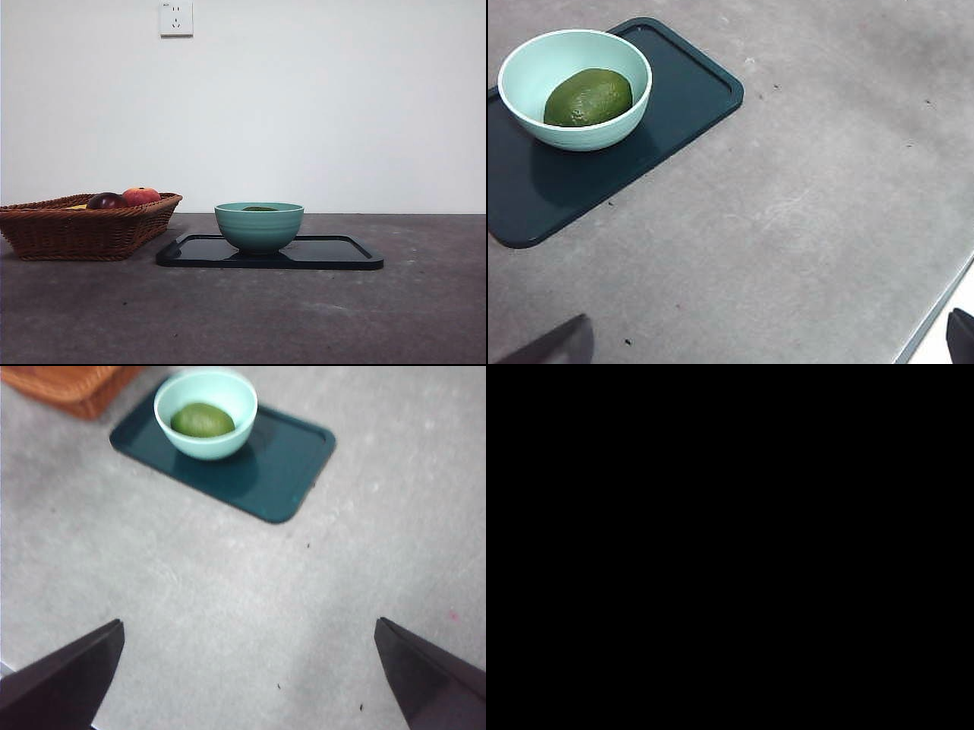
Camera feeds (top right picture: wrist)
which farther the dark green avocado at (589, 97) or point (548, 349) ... the dark green avocado at (589, 97)
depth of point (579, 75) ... 46.3 centimeters
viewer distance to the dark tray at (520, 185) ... 44.8 centimeters
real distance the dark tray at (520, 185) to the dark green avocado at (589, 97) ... 9.4 centimeters
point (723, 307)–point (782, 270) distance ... 5.8 centimeters
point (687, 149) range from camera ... 49.0 centimeters
